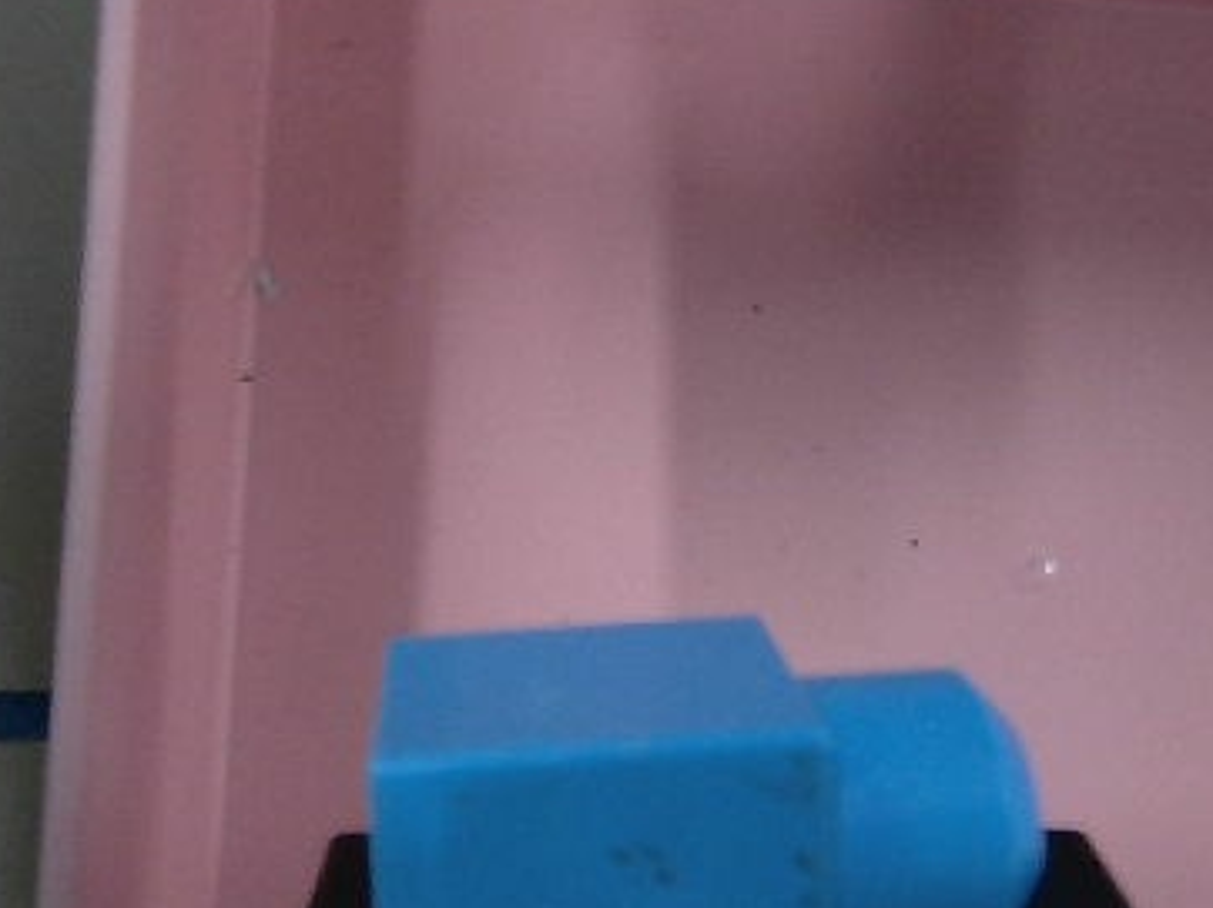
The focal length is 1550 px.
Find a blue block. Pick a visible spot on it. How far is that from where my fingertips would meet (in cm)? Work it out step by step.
Where the fingertips would meet: at (725, 895), depth ≈ 16.0 cm
Blue block: at (601, 799), depth ≈ 13.8 cm
Forward = object depth - fingertip depth = 13.8 - 16.0 = -2.2 cm
Right of the fingertips ≈ -1.3 cm
Down from the fingertips ≈ -1.6 cm
Straight-line distance = √(forward² + right² + down²) = √((-2.2)² + (-1.3)² + (-1.6)²) = 3.0 cm
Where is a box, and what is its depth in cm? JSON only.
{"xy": [1033, 216], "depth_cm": 30.2}
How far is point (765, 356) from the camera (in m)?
0.30
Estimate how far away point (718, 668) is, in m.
0.15
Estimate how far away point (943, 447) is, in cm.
30.2
